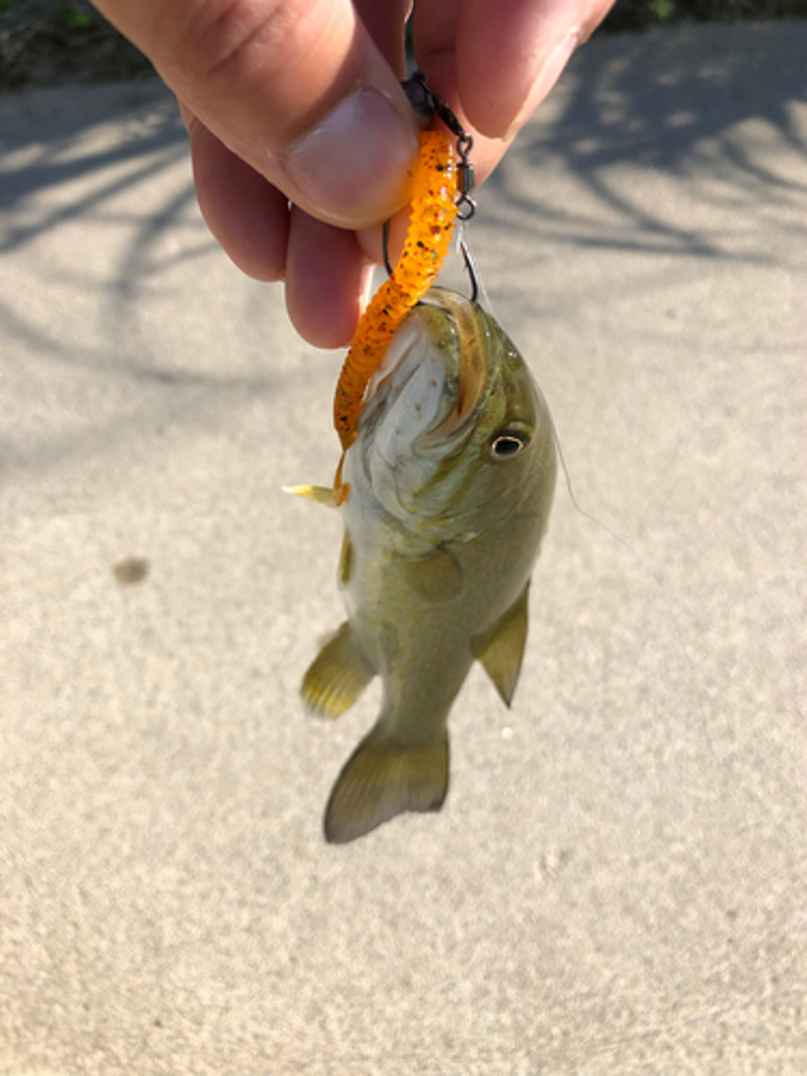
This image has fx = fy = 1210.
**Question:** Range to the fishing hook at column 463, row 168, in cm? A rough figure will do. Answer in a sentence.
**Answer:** In this image, the depth of the fishing hook at column 463, row 168 is roughly 16 centimeters.

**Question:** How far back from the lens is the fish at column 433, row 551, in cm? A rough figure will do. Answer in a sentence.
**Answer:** In camera coordinates, the fish at column 433, row 551 has a depth of 18 centimeters.

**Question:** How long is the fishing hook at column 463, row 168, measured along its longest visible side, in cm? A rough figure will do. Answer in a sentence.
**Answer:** Physically, the fishing hook at column 463, row 168 is about 3 centimeters in length.

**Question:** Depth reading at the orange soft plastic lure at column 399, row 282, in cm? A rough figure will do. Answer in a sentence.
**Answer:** The camera is separated from the orange soft plastic lure at column 399, row 282 by 15 centimeters.

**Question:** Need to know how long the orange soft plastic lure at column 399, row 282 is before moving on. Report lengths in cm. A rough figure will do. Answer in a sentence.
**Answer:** Judging from the image, the orange soft plastic lure at column 399, row 282 is about 5 centimeters long.

